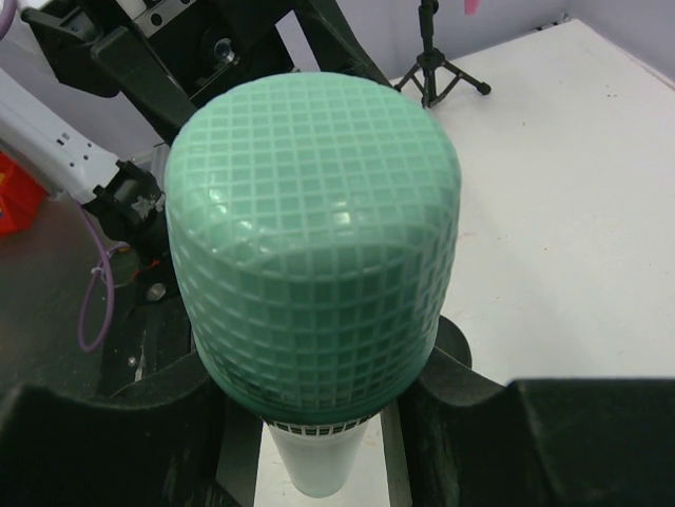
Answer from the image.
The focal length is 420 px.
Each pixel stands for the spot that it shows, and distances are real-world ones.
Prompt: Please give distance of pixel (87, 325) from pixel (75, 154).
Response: ~24.7 centimeters

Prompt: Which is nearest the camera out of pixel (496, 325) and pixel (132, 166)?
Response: pixel (496, 325)

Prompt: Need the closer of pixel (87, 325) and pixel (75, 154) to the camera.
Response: pixel (75, 154)

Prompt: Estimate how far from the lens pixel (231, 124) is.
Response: ~6.4 centimeters

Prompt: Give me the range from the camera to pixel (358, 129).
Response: ~6.4 centimeters

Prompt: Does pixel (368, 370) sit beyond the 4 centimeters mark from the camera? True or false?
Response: true

